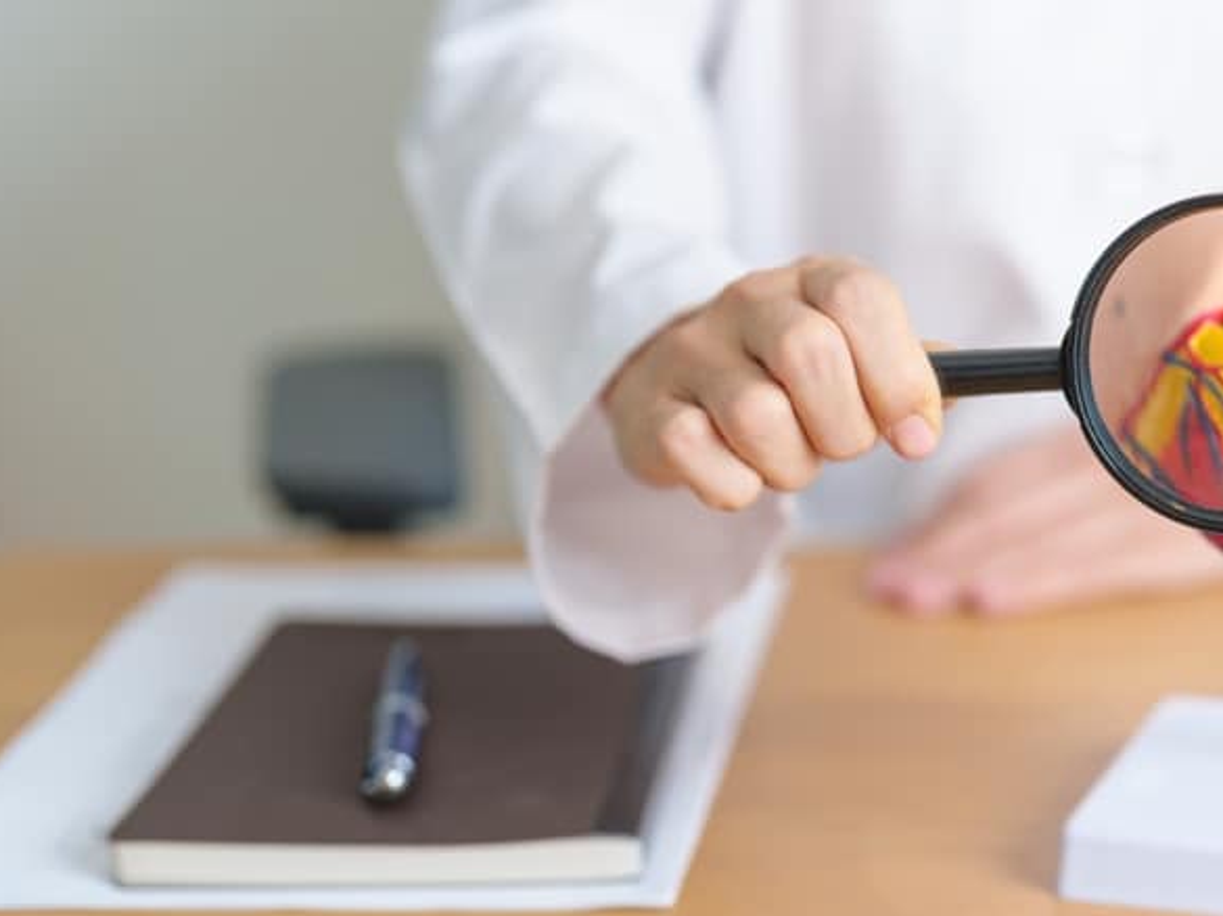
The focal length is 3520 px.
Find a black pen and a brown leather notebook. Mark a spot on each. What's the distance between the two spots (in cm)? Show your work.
Black pen: at (396, 726), depth ≈ 109.5 cm
Brown leather notebook: at (475, 776), depth ≈ 107.8 cm
Gap in the image plane ≈ 3.1 cm
Depth gap = 109.5 - 107.8 = 1.7 cm
Straight-line distance = √(gap in the image plane² + depth gap²) = √(3.1² + 1.7²) = 3.5 cm
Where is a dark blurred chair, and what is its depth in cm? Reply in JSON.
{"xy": [410, 442], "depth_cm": 136.1}
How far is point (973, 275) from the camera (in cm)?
137.3
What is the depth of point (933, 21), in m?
1.35
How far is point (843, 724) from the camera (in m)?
1.16
